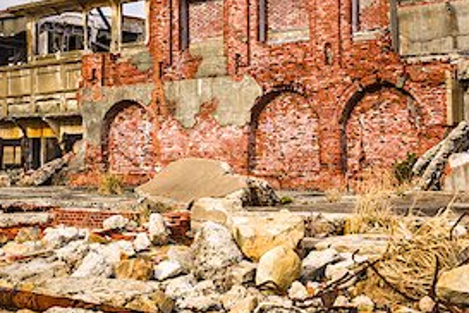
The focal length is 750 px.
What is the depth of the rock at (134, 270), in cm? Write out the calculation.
Edges: (115, 267), (153, 271)
Physical span ≈ 32.3 cm
Apparent span = sqrt((153 - 115)^2 + (271 - 267)^2) = 38 px
Distance = focal length * physical span / apparent span = 750 * 32.3 / 38 = 637.5 cm
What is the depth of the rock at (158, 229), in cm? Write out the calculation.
Edges: (158, 213), (158, 245)
Physical span ≈ 33.5 cm
Apparent span = 245 - 213 = 32 px
Distance = focal length * physical span / apparent span = 750 * 33.5 / 32 = 785.2 cm
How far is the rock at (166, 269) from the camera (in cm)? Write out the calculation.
Edges: (153, 275), (182, 266)
Physical span ≈ 25.7 cm
Apparent span = sqrt((182 - 153)^2 + (275 - 266)^2) = 30 px
Distance = focal length * physical span / apparent span = 750 * 25.7 / 30 = 642.5 cm
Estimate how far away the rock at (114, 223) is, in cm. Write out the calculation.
Edges: (102, 223), (129, 220)
Physical span ≈ 31.4 cm
Apparent span = sqrt((129 - 102)^2 + (223 - 220)^2) = 27 px
Distance = focal length * physical span / apparent span = 750 * 31.4 / 27 = 872.2 cm
